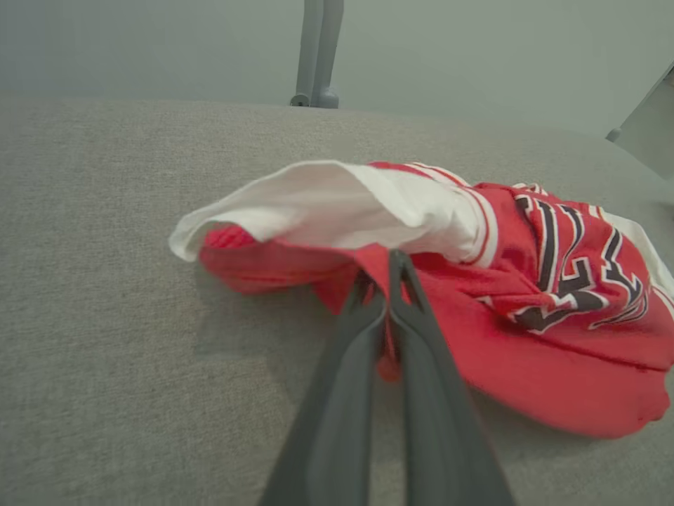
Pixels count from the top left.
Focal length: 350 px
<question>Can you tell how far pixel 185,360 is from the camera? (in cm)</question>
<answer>17.0 cm.</answer>
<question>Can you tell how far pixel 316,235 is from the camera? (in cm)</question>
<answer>12.3 cm.</answer>
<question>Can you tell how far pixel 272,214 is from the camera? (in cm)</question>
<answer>11.9 cm.</answer>
